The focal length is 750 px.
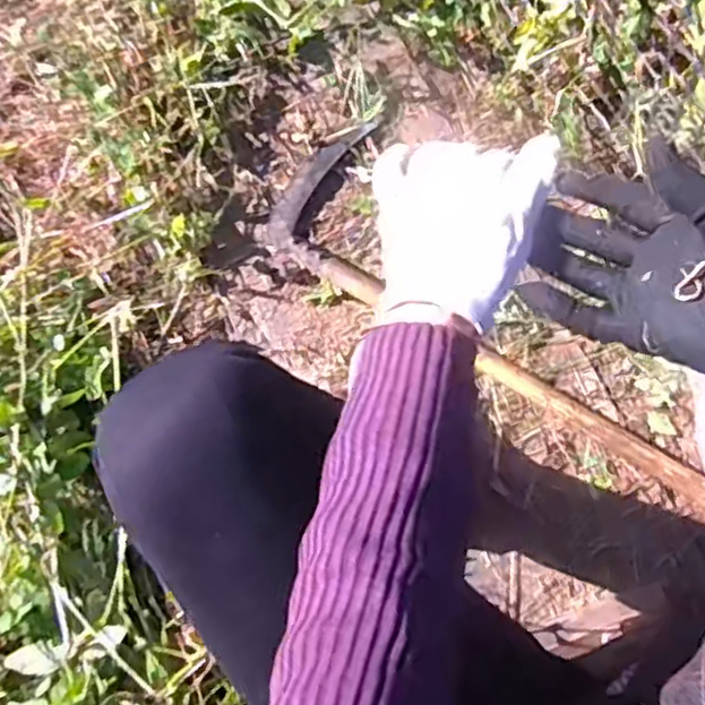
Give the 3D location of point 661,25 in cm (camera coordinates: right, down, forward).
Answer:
(26.9, -28.4, 59.9)

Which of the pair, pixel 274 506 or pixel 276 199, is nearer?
pixel 274 506

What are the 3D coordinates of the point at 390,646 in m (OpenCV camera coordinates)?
(0.019, 0.119, 0.314)

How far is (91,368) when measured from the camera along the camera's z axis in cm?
80.4

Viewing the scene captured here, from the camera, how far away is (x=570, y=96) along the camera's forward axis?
83.1 centimetres

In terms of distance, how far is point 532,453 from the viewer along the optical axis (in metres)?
0.786

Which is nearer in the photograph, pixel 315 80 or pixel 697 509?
pixel 697 509

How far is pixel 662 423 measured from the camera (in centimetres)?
78.3

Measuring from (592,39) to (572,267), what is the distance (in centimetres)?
47.3

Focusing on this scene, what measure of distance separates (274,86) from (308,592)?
730 millimetres

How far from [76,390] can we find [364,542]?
1.757 ft

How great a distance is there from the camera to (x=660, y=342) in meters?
0.359

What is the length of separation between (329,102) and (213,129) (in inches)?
5.62

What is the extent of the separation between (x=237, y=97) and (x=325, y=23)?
0.493ft

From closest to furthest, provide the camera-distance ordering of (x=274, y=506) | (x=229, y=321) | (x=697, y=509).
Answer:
(x=274, y=506) → (x=697, y=509) → (x=229, y=321)

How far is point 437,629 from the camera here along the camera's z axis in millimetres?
342

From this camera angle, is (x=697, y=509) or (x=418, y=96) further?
(x=418, y=96)

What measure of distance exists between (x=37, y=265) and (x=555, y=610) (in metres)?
0.633

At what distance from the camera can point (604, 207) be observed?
394mm

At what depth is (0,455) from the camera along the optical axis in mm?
765

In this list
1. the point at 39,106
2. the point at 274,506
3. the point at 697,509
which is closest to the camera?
the point at 274,506

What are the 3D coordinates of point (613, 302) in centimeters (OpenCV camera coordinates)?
(14.3, -2.7, 38.7)

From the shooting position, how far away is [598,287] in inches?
15.59
